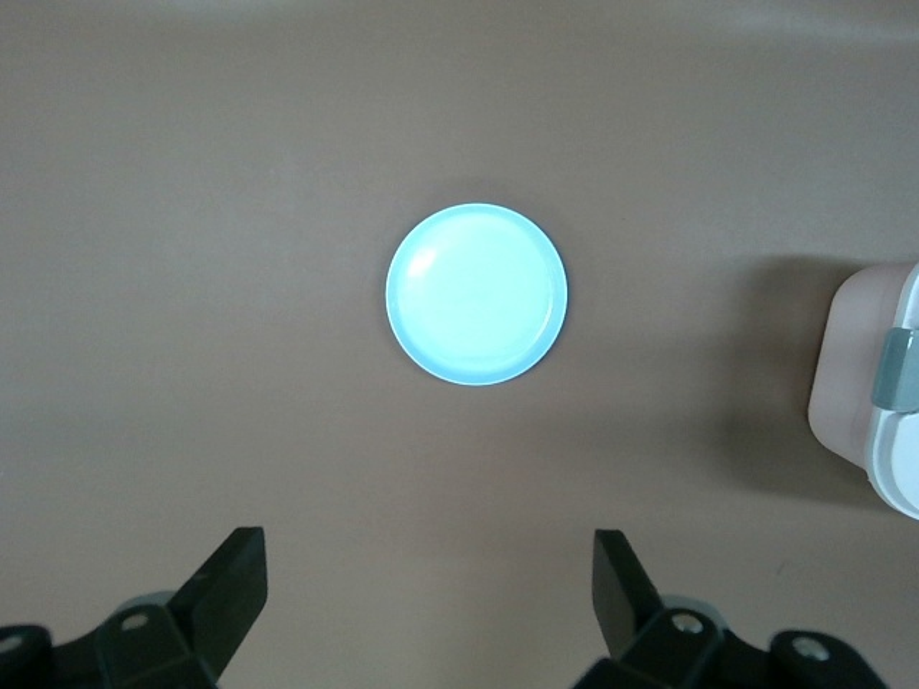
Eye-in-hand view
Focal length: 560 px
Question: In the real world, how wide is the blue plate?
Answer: about 0.184 m

